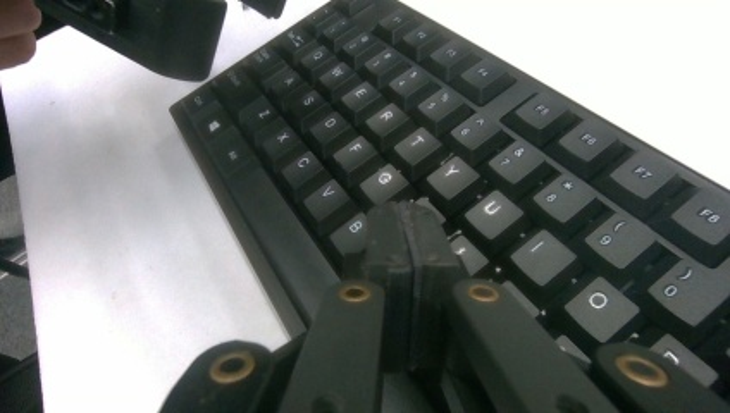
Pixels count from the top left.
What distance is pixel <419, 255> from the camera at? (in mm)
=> 77
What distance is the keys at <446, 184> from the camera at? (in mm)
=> 125
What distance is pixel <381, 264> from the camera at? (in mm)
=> 74
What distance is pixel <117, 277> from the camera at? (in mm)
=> 161
